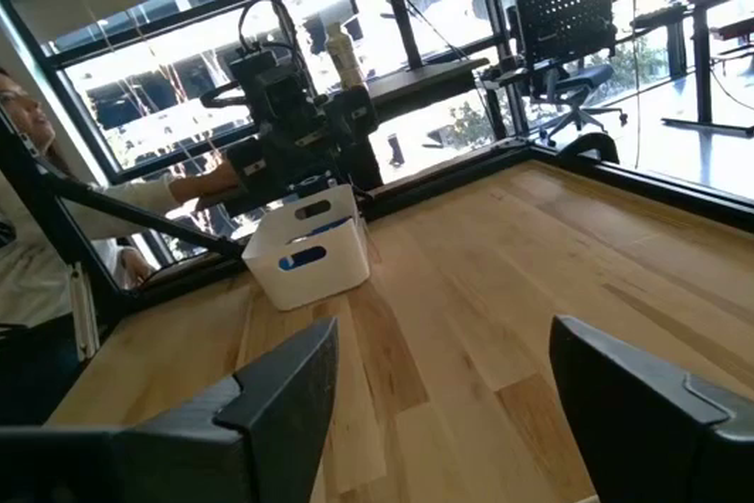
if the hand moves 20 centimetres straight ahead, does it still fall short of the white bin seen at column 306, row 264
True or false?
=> true
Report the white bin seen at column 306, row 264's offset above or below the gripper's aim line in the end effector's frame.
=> down 14.2 centimetres
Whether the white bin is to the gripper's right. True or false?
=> false
